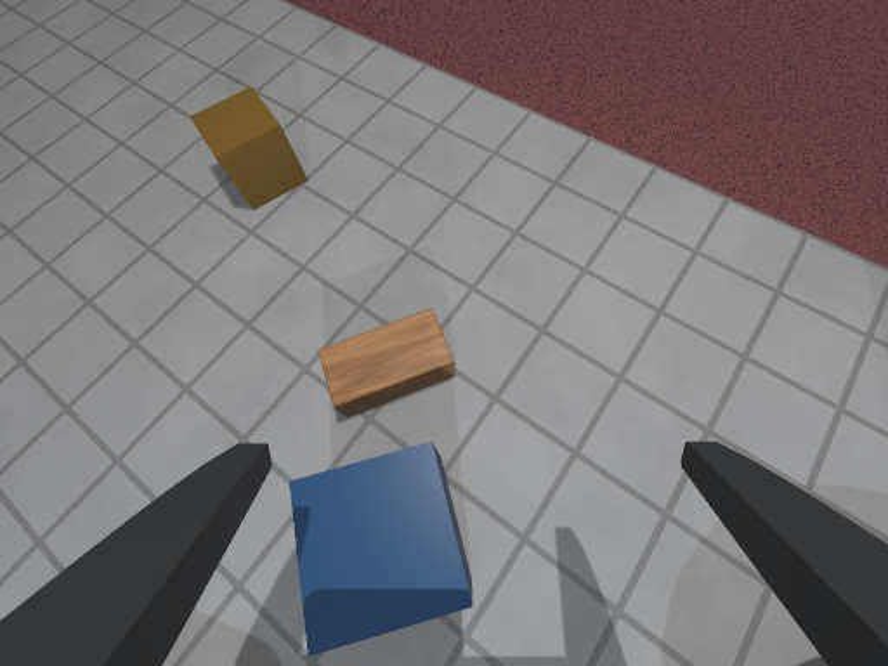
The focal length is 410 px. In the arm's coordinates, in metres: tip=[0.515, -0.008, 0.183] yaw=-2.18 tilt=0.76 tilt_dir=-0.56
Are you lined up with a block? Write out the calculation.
Block: at (377, 547)
Where the gripper would land, going straight down: (472, 480)
Gap right in the image ≈ -0.035 m
Gap up in the image ≈ -0.025 m
Image right, in the arm's axes = (cos(yaw), sin(yaw)) = (cos(-2.18), sin(-2.18)) = (-0.572, -0.820)
Image up, in the arm's axes = (-sin(yaw), cos(yaw)) = (0.820, -0.572)
Move = gap right × image right + gap up × image up = -0.035 × (-0.572, -0.820) + (-0.025) × (0.820, -0.572) = (0.000, 0.043) m
Goal = tip + move = (0.515, -0.008) + (0.000, 0.043) = (0.515, 0.035) m
Length of the move = √(0.000² + 0.043²) = 0.043 m
Lined up (within 0.02 m)? 0.043 ≥ 0.02, so no
